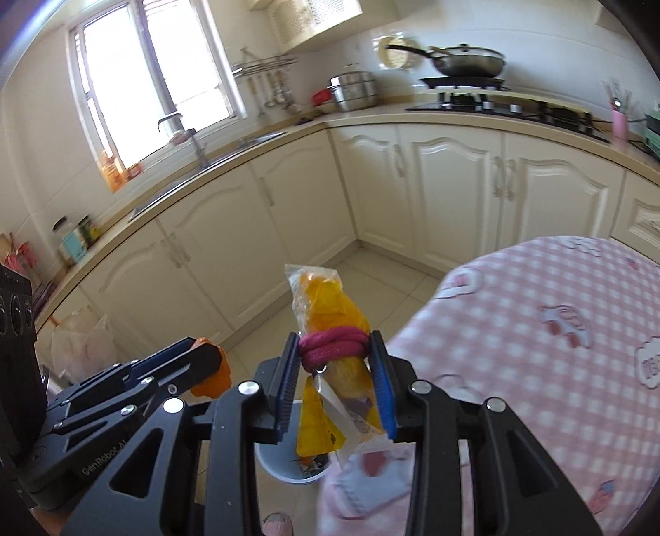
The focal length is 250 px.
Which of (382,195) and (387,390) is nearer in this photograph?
(387,390)

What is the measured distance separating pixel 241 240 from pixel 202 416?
3.392ft

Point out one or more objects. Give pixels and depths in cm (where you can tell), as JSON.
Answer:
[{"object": "magenta cord", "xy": [332, 346]}, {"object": "tablecloth", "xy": [536, 330], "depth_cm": 17.4}, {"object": "wrapper", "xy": [330, 313], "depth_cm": 11.7}]

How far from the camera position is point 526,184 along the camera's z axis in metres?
0.57

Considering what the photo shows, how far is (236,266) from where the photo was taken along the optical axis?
1.05 metres

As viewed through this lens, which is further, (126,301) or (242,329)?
(242,329)

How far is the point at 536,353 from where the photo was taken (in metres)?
0.16

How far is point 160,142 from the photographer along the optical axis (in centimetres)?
112.3

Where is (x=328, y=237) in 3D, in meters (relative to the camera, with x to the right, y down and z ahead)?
(-0.022, -0.205, 1.346)

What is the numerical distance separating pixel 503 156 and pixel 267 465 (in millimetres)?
1095

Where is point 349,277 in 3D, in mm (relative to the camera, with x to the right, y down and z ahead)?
(87, 10, 1366)

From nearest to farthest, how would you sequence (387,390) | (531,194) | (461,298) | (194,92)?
1. (387,390)
2. (461,298)
3. (531,194)
4. (194,92)

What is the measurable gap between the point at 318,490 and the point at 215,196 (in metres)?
1.12

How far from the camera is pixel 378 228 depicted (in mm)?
1295

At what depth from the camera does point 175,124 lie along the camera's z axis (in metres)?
1.08

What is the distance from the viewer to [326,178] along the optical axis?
1.19m

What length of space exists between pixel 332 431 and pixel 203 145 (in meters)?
1.50

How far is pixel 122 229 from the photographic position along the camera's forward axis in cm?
67.2
